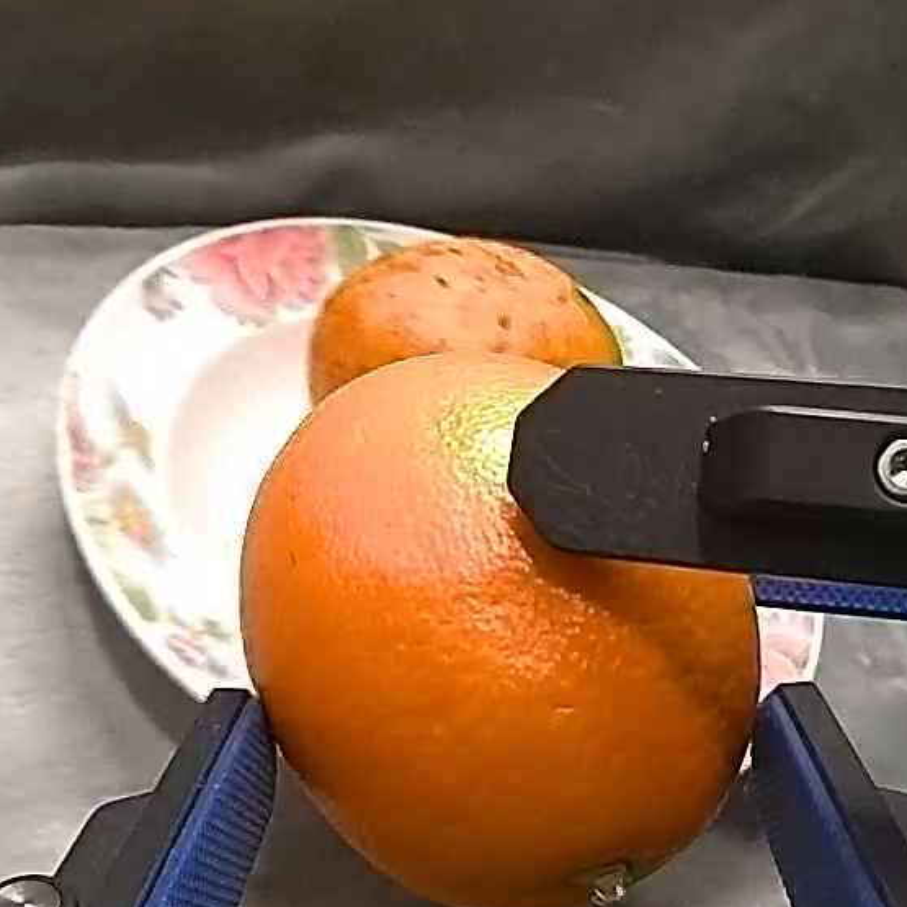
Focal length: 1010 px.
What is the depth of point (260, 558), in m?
0.114
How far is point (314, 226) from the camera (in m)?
0.266
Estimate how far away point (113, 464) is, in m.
0.188
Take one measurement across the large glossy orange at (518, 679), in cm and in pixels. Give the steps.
Actual span ≈ 6.6 cm
Edges: (296, 433), (675, 852)
Apparent span = √((675 - 296)² + (852 - 433)²) = 565 px
